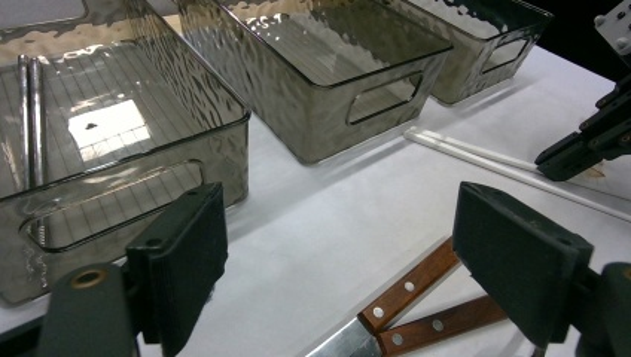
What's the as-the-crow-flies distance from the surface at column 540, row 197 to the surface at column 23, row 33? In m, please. 0.491 m
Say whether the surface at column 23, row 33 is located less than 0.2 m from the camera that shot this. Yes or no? No
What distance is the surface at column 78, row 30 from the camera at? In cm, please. 32.0 cm
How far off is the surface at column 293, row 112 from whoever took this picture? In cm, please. 24.3 cm
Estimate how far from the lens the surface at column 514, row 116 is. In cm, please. 35.7 cm
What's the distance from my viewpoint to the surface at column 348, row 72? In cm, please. 37.1 cm
